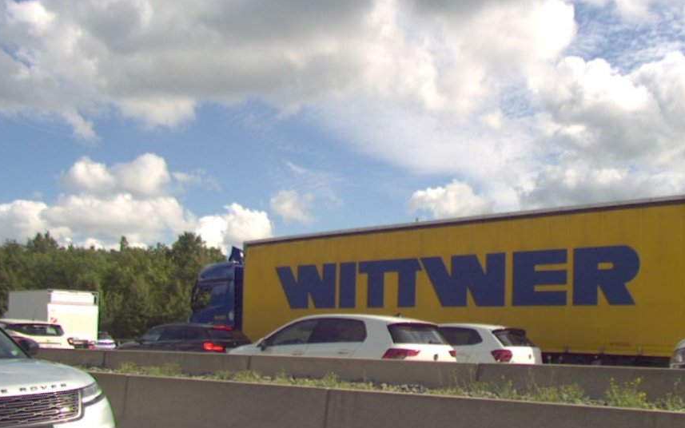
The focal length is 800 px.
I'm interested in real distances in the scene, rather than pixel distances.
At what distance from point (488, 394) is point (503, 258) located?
36.1ft

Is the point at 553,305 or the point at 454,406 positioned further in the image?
the point at 553,305

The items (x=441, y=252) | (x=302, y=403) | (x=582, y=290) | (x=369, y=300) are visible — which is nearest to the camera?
(x=302, y=403)

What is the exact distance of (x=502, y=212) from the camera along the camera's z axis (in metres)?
18.0

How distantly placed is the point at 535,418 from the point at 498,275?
12177mm

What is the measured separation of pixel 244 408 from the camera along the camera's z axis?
8.24 m

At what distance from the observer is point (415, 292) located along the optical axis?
19527 millimetres

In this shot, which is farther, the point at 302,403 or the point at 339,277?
the point at 339,277

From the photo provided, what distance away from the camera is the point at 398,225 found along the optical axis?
20.1 meters

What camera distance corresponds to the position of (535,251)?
1751cm

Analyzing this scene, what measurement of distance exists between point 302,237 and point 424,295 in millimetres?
4516

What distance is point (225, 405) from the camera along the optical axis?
845 centimetres

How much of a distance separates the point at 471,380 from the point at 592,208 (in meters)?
9.81

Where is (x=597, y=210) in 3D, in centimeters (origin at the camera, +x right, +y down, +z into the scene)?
(533, -7, 1668)

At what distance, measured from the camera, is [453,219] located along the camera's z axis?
62.4ft

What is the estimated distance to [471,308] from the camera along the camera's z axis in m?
18.4

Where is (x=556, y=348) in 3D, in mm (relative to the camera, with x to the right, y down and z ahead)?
(4557, 2779, 16644)

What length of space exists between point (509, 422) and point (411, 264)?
13.7 meters

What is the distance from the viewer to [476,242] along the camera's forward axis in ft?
60.9

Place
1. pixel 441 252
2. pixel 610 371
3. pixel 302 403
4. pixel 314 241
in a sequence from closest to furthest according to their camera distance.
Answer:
pixel 610 371, pixel 302 403, pixel 441 252, pixel 314 241

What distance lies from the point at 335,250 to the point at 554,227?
21.1ft

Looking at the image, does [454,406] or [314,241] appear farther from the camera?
[314,241]

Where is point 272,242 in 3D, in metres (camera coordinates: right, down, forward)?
(-1.99, 0.81, 23.23)
